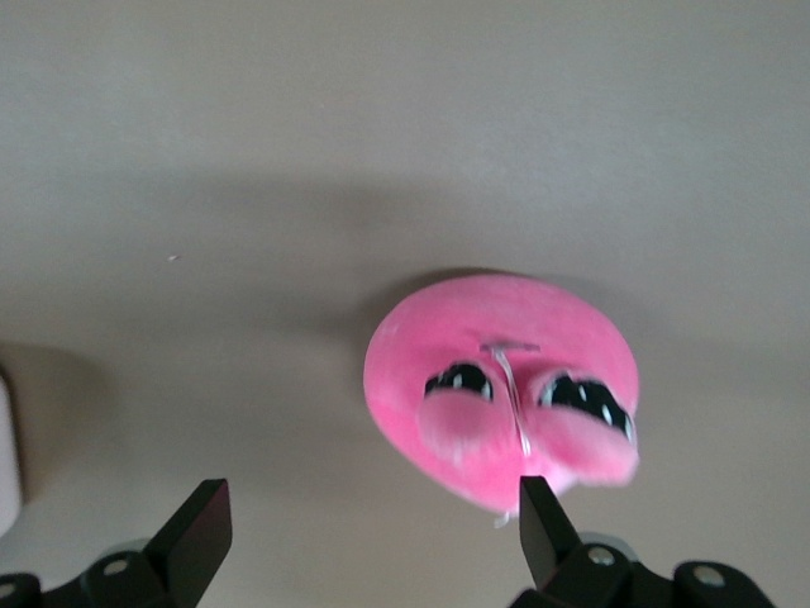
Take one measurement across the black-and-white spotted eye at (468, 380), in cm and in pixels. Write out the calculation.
Real size ≈ 3.1 cm
Edge pixels: (431, 378), (490, 382)
Size in the image = √((490 - 431)² + (382 - 378)²) = 59 px
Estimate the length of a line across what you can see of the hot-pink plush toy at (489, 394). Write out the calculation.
Real size ≈ 17.4 cm
Edge pixels: (377, 424), (631, 357)
Size in the image = √((631 - 377)² + (424 - 357)²) = 263 px
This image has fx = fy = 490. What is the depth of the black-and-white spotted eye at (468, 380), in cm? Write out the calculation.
Distance from the camera = focal length × real size / size in the image = 490 × 3.1 / 59 = 25.7 cm
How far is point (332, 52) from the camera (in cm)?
36.0
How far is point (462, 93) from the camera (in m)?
0.360
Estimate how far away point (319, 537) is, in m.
0.468
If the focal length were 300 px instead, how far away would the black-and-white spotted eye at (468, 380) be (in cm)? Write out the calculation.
Distance from the camera = focal length × real size / size in the image = 300 × 3.1 / 59 = 15.8 cm
